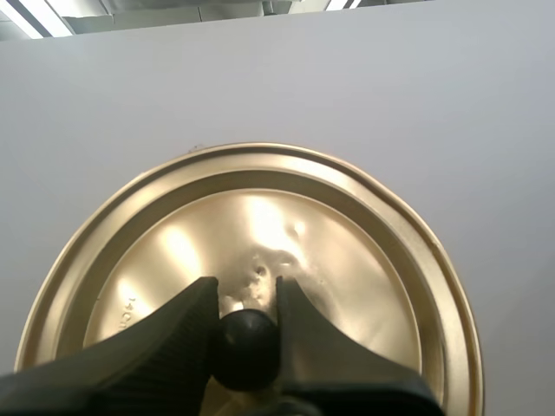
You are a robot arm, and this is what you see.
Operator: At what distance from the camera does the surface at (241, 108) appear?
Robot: approximately 14.2 in
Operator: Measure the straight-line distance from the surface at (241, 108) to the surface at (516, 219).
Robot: approximately 15.1 in
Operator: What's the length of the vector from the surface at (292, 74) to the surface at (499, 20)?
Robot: approximately 10.9 in
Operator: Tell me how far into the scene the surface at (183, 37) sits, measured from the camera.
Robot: approximately 13.4 in
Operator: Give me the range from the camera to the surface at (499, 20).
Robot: approximately 16.3 in
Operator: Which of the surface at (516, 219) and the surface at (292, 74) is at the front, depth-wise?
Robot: the surface at (292, 74)
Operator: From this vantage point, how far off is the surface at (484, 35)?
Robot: approximately 16.2 in
